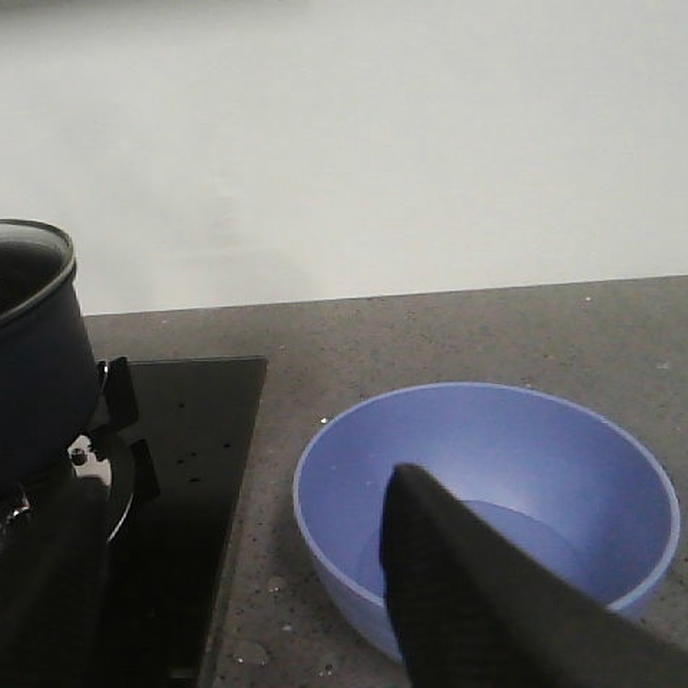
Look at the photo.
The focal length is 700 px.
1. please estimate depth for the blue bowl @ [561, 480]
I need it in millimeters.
335
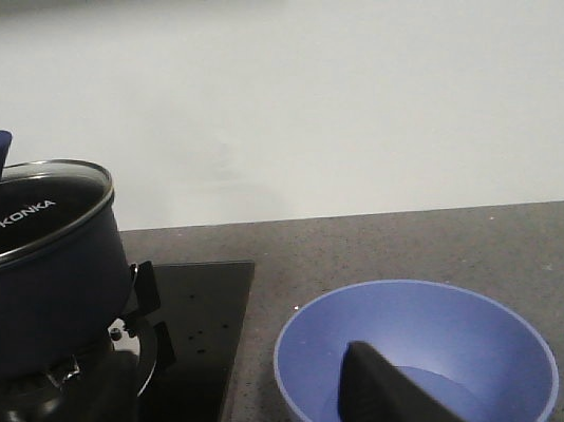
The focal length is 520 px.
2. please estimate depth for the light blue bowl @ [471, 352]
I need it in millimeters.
335
